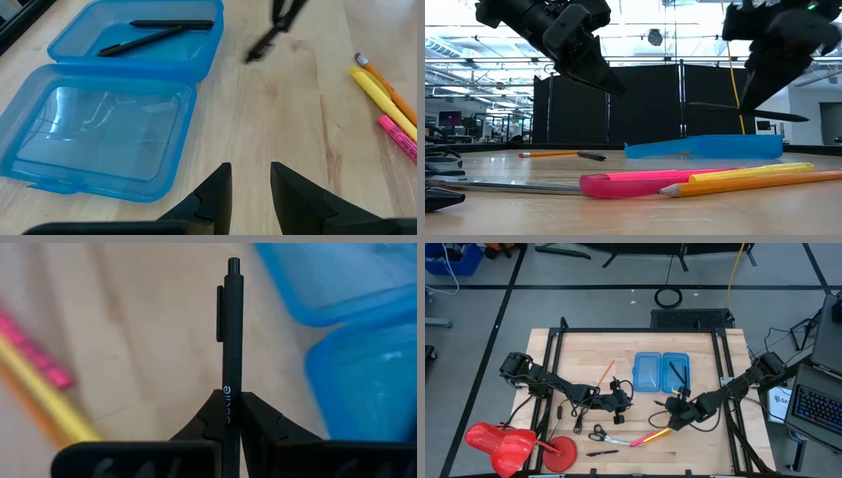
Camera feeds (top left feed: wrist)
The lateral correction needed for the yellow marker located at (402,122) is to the right.
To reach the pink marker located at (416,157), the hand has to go right.
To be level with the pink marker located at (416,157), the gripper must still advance 3 in.
